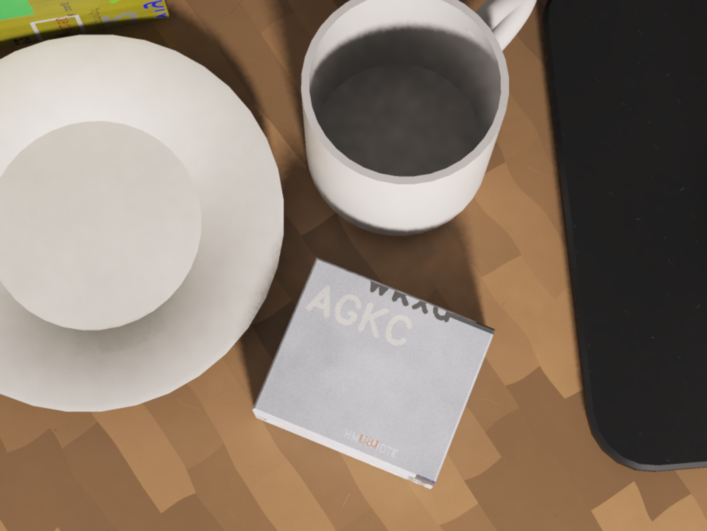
est. distance the box at pixel x=373, y=373 to the mug at pixel x=406, y=107 - 4.8 in
the box at pixel x=373, y=373 real width - 3.1 in
range to the box at pixel x=373, y=373 - 24.3 in
